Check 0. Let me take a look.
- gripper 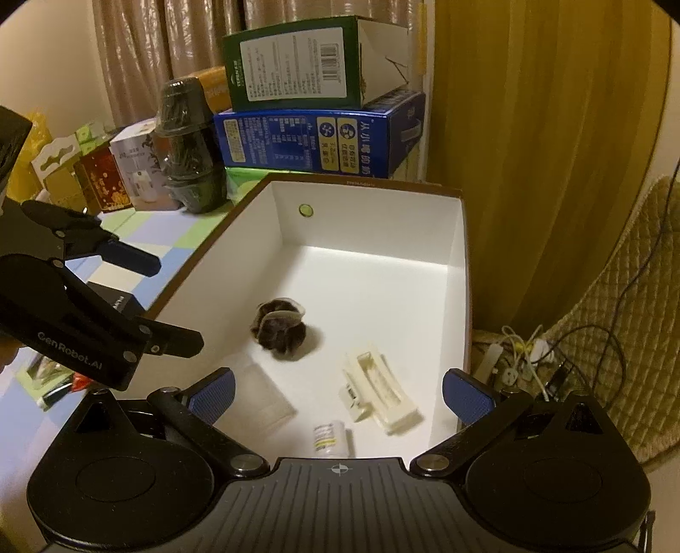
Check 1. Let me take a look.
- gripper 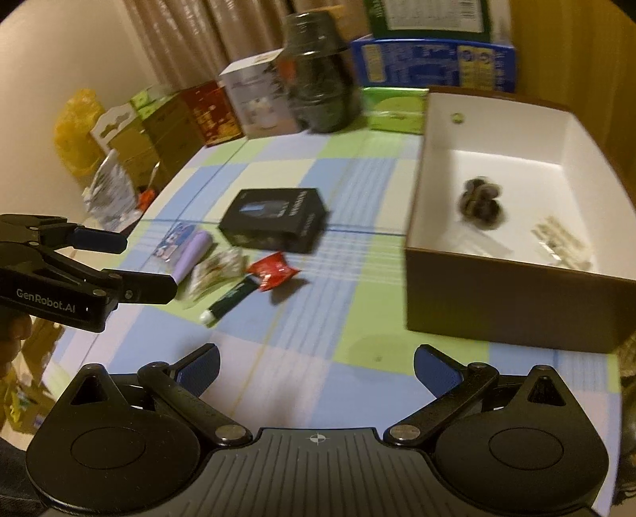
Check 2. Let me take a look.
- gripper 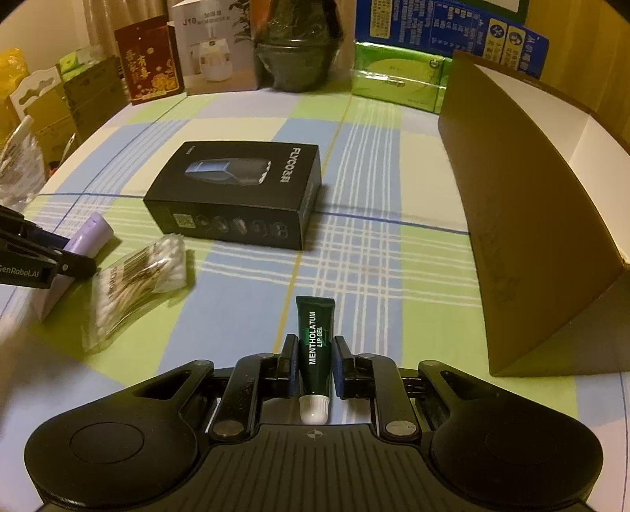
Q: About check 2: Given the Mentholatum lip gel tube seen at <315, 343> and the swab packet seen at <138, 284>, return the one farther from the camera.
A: the swab packet
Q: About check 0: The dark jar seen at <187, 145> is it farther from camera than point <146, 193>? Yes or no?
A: no
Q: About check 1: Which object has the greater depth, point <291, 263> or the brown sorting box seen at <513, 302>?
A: point <291, 263>
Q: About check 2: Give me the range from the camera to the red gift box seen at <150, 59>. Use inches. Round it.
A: 14 in
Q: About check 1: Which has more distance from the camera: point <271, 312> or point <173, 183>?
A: point <173, 183>
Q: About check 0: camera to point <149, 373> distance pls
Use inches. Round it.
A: 9 in
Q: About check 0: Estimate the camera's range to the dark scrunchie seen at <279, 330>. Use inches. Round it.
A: 12 in
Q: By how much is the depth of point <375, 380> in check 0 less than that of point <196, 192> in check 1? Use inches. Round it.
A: 11 in
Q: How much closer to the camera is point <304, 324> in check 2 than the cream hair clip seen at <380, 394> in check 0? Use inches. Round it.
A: 5 in
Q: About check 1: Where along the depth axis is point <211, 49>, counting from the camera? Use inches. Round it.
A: 49 in
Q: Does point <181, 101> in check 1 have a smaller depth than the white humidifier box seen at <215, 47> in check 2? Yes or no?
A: no
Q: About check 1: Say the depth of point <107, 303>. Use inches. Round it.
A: 4 in
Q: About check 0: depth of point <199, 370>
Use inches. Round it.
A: 12 in
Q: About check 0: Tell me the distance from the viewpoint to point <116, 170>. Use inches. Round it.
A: 21 in
